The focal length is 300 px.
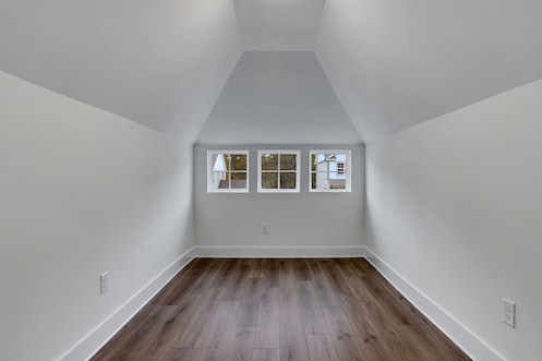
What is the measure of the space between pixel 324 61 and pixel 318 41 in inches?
10.1

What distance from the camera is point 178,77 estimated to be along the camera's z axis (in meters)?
2.60

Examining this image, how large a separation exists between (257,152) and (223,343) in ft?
9.12

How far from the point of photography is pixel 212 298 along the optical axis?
295 cm

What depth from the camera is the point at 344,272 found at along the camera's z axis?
369cm

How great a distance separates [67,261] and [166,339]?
2.98ft

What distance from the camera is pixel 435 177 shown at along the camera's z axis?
2393mm

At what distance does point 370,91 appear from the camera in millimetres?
2872

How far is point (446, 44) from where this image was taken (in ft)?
5.61

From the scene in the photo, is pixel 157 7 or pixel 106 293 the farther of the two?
pixel 106 293

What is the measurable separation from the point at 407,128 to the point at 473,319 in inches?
67.5

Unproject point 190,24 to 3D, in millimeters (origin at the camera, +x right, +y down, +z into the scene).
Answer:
(-581, -1129, 2203)

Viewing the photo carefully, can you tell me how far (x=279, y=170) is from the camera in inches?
178

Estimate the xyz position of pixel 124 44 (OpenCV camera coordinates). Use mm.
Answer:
(-864, -809, 1817)

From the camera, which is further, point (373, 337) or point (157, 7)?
point (373, 337)

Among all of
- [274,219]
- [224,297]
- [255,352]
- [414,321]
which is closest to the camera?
[255,352]

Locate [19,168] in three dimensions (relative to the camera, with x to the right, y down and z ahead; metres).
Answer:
(-1.18, -0.06, 1.45)

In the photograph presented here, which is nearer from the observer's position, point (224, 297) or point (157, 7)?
point (157, 7)

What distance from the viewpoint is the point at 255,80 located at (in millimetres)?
3452

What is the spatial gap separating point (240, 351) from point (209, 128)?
284cm

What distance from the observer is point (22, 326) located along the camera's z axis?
1.47m

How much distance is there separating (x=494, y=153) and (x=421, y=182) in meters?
0.92

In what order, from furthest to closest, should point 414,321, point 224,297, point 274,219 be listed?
point 274,219 → point 224,297 → point 414,321
